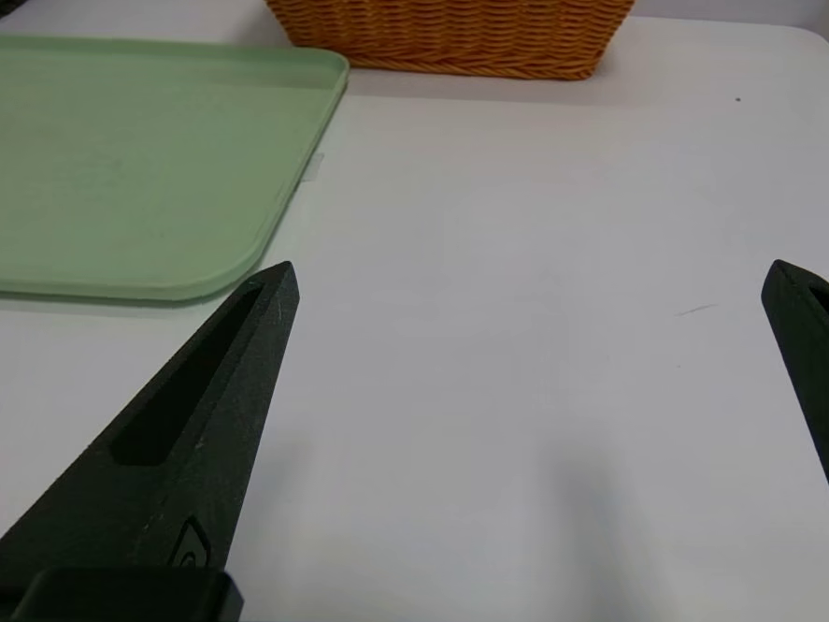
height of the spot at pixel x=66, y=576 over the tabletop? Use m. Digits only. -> 0.121
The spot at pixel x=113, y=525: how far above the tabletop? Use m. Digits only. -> 0.118
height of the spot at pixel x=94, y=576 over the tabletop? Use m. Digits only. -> 0.121
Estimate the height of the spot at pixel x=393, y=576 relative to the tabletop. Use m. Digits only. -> 0.000
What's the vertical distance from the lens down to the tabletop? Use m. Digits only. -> 0.180
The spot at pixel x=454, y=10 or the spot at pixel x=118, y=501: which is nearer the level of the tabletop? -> spot at pixel x=454, y=10
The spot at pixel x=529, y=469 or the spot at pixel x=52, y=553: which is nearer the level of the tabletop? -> spot at pixel x=529, y=469
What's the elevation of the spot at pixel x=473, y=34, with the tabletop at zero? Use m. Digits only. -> 0.031
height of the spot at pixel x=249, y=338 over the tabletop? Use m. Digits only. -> 0.110
